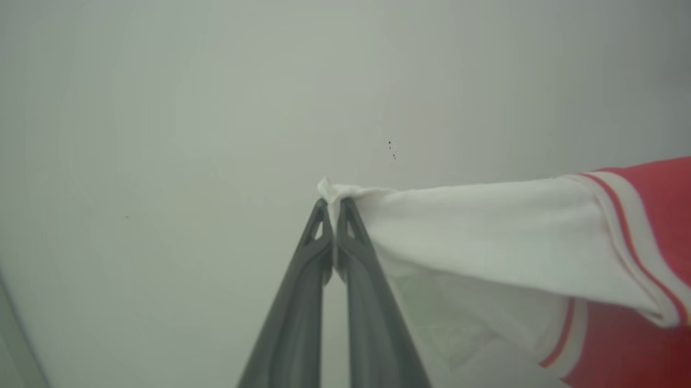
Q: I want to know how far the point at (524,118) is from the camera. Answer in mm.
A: The point at (524,118) sits about 498 mm away.
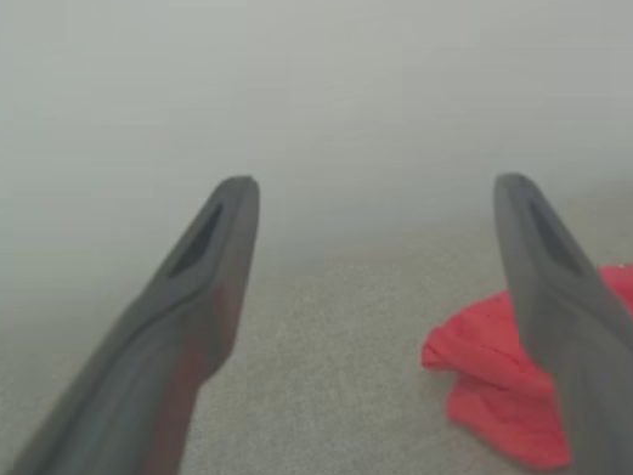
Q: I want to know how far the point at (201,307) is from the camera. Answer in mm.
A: The point at (201,307) sits about 83 mm away.
